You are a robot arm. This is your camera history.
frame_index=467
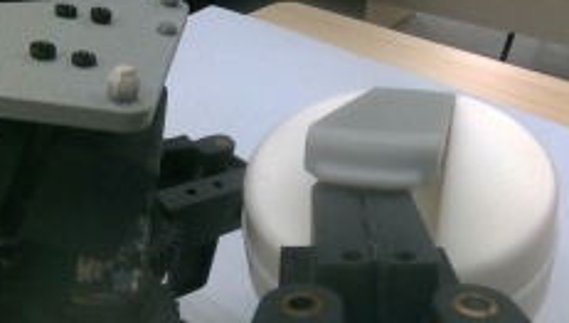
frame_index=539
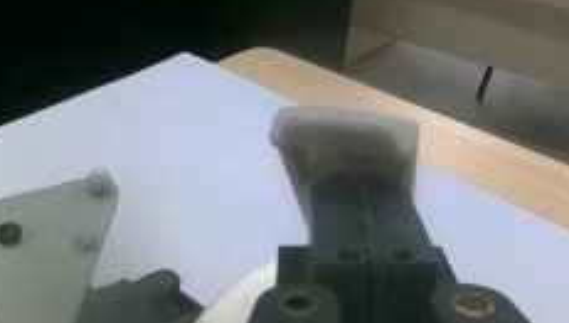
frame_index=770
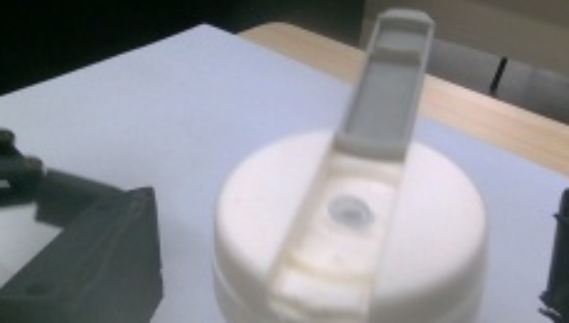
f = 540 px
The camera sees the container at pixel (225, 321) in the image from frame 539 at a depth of 13.4 centimeters.
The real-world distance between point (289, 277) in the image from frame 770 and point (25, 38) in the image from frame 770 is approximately 75.2 centimeters.
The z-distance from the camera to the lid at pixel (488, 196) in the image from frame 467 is 10.6 centimeters.
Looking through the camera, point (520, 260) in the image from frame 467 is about 9.9 centimeters away.
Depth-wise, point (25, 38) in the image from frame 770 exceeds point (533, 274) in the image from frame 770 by 48.8 centimeters.
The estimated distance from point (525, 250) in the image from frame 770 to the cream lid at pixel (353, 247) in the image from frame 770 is 19.2 centimeters.
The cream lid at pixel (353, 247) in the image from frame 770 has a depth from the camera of 14.1 centimeters.
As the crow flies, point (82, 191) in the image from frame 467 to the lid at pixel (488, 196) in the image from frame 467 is 8.0 centimeters.
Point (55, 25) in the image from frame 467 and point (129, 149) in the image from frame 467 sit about 3.2 centimeters from each other.
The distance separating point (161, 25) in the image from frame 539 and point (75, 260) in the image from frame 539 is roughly 87.9 centimeters.
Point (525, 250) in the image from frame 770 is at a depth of 29.1 centimeters.
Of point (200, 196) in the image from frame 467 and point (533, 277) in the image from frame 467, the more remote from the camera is point (200, 196) in the image from frame 467.
